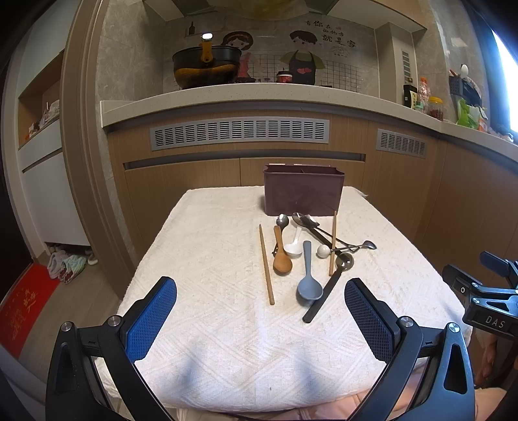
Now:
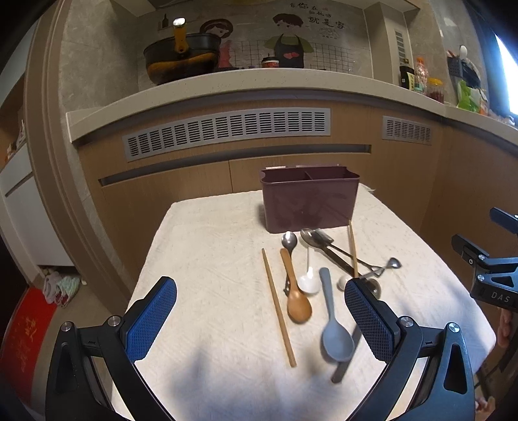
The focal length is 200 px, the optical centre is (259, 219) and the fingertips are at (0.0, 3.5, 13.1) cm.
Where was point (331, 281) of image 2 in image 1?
[311, 251]
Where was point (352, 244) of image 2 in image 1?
[334, 227]
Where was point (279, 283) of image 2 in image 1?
[269, 248]
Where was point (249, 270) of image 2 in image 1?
[247, 238]
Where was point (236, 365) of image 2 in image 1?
[226, 300]
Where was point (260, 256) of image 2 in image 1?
[257, 230]
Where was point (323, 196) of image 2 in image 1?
[316, 193]
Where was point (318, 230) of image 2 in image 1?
[308, 216]
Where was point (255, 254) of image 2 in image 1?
[253, 228]
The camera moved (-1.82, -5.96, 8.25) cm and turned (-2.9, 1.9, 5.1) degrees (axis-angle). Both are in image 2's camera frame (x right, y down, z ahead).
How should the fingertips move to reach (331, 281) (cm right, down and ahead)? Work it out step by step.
Same point in image 1: (311, 251)
Lens distortion: too large to triangulate
Depth ≈ 27.0 cm
Right of the camera ≈ 10.6 cm
Down from the camera ≈ 9.3 cm
From the fingertips = (right, down, depth) - fingertips = (10.6, 9.3, 27.0) - (0.0, 3.5, 13.1) = (10.6, 5.8, 13.9) cm
Between the fingers? no
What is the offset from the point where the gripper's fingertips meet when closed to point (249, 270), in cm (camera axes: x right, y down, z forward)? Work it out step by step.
Same point in image 1: (247, 238)
Lens distortion: small
Without the rotation = (247, 238) rotated by (2.9, -1.9, -5.1) degrees = (242, 229)
Parallax in y = 229 - 270 = -41 px
Pixels from centre = 229 - 219 = 10 px
Depth = (focal length * move down - pixels from centre * move ahead) / parallax = (200 * (-5.96) - 10 * 8.25) / (-41) = (-1192 - 82.5) / (-41) = -1274.5 / (-41) = 31.1 cm
Right of the camera ≈ -1.6 cm
Down from the camera ≈ 8.1 cm
From the fingertips = (right, down, depth) - fingertips = (-1.6, 8.1, 31.1) - (0.0, 3.5, 13.1) = (-1.6, 4.6, 18.0) cm
Between the fingers? no
